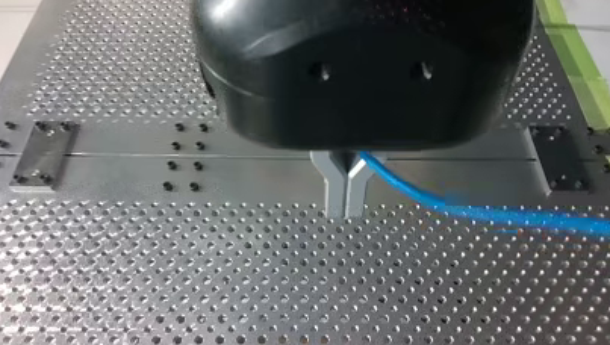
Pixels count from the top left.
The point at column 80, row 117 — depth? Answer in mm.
approximately 599mm
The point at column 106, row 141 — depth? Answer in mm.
approximately 576mm
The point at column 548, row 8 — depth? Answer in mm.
approximately 742mm
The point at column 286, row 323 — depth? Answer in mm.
approximately 448mm
